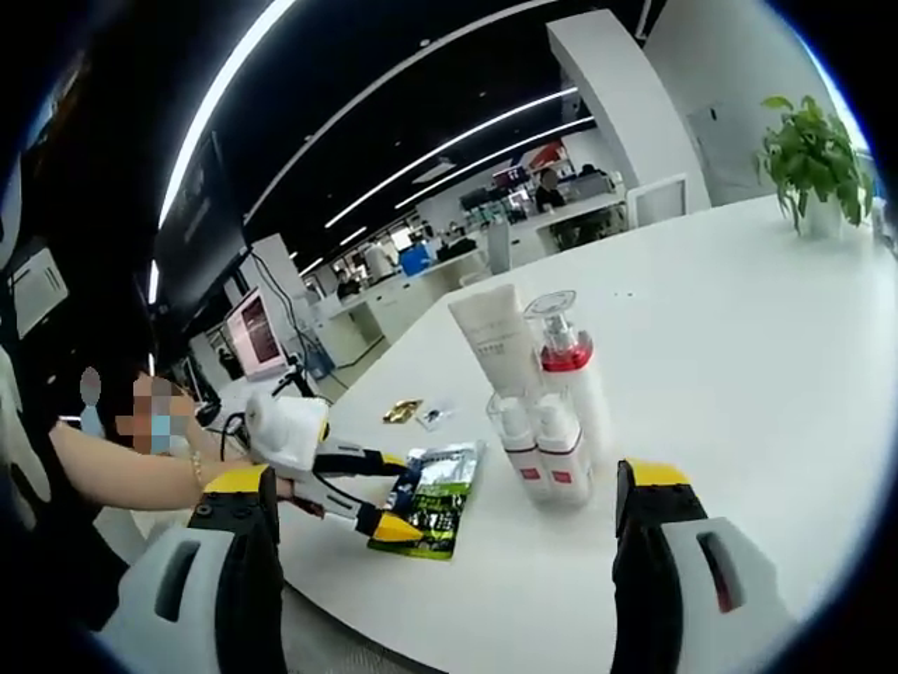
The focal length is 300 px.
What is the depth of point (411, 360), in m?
0.766
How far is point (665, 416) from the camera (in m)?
0.237
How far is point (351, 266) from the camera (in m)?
5.395
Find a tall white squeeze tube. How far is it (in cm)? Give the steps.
Pixel: (491, 322)
Edge pixels: (474, 352), (530, 333)
Span in the image = √((530 − 474)² + (352 − 333)²) = 59 px
Physical span ≈ 4.9 cm
Distance from the camera = focal length × physical span / span in the image = 300 × 4.9 / 59 = 24.9 cm
